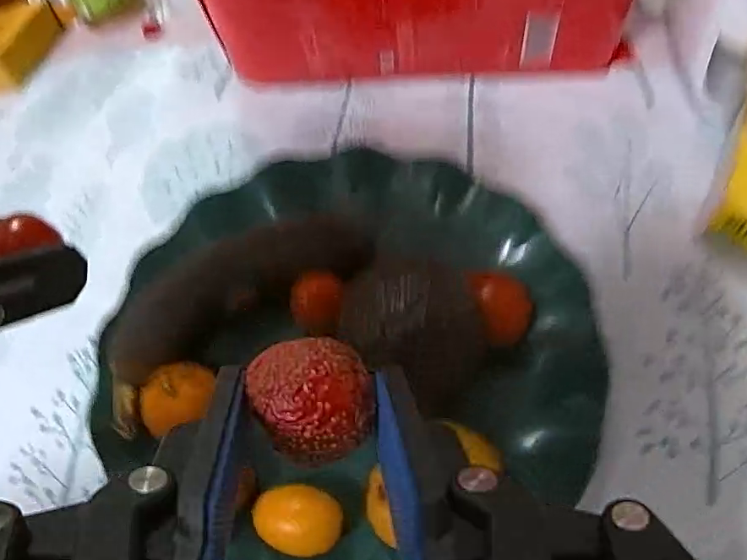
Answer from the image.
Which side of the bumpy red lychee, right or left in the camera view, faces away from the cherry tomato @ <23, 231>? Right
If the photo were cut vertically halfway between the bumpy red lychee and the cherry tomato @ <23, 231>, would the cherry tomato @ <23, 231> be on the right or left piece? Left
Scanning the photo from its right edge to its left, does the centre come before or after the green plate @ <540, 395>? After
